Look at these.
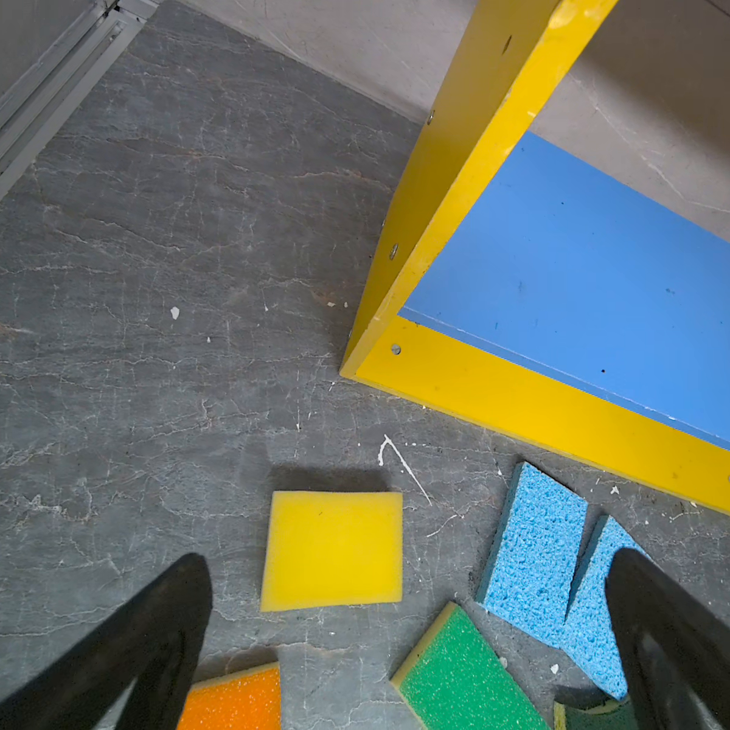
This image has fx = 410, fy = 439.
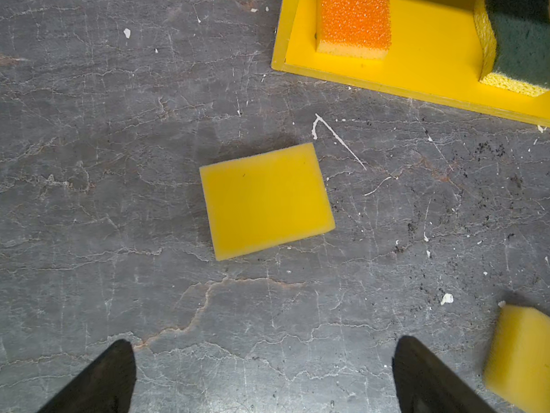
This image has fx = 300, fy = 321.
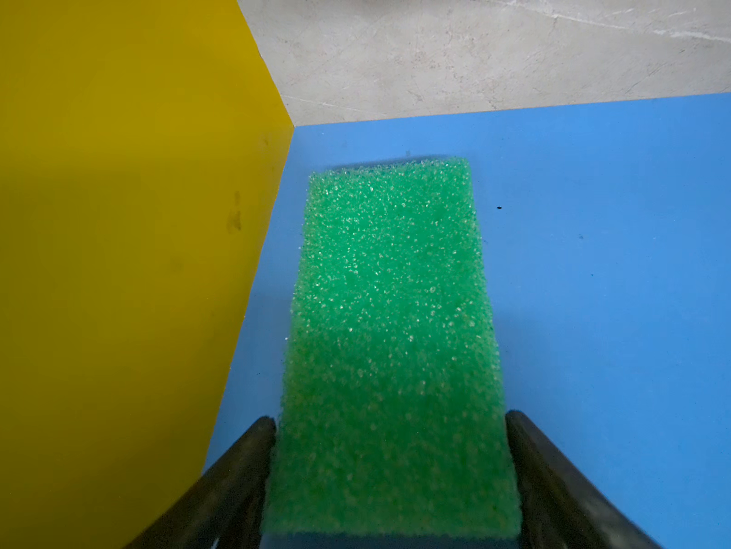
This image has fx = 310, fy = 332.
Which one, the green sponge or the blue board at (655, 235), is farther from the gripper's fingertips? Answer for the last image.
The blue board.
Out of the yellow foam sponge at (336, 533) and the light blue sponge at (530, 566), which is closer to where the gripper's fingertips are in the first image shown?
The yellow foam sponge.
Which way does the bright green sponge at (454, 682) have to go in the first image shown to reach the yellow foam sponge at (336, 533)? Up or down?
Up.
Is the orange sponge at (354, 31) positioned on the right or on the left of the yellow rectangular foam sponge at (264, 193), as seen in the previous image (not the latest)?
Right.
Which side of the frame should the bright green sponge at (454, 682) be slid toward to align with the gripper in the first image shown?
Left.
